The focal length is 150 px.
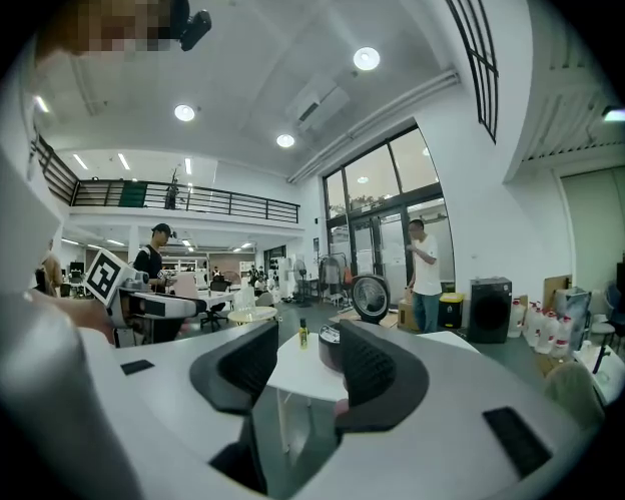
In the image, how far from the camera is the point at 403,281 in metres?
3.156

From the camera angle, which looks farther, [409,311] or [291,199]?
[291,199]

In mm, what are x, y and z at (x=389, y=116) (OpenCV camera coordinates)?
(1914, -3276, 2759)

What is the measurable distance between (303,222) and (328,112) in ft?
11.786

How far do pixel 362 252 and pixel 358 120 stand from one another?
3.668 m

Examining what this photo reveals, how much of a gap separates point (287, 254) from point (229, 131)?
4.892m

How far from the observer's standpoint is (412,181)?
2.941 meters

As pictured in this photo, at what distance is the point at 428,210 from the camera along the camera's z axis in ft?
8.960

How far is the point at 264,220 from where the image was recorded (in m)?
4.596

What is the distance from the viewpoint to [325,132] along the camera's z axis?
13.448ft

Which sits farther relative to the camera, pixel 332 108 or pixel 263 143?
pixel 263 143

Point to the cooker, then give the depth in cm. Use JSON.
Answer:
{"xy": [331, 348], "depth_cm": 59.2}

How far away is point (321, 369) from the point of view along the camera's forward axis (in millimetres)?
650

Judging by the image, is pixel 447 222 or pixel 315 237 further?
pixel 315 237

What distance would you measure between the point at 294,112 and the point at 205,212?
360.8cm

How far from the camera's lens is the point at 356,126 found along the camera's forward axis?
315.6 centimetres

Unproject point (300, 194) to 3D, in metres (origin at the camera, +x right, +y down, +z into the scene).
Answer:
(-0.448, -2.153, 5.684)

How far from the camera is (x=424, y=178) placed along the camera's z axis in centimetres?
272.1
